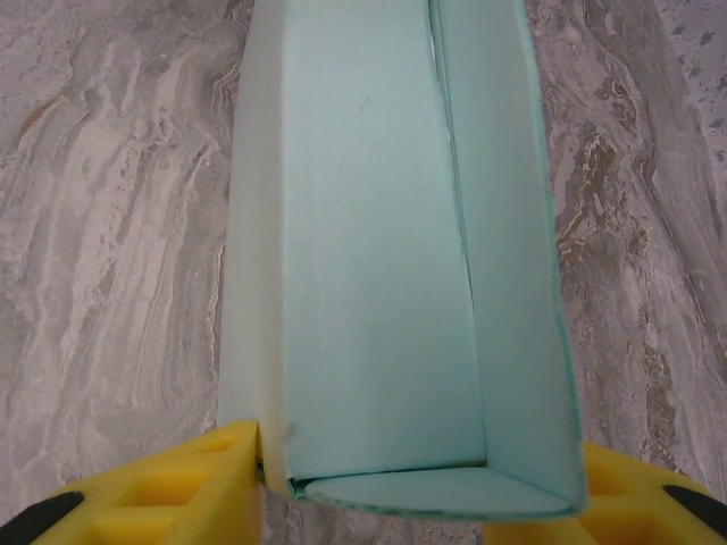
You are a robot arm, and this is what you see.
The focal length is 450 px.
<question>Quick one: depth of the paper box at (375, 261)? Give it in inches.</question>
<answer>The paper box at (375, 261) sits about 3.3 in away.</answer>
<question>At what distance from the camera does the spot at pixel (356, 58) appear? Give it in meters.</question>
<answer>About 0.096 m.</answer>
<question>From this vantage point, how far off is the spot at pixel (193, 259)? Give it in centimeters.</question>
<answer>The camera is 17.1 cm from the spot at pixel (193, 259).</answer>
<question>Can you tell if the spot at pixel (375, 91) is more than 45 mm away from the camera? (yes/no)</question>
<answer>yes</answer>
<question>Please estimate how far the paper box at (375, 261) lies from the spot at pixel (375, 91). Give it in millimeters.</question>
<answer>It's about 39 mm.</answer>
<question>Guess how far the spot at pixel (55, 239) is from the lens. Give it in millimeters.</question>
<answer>Its depth is about 152 mm.</answer>
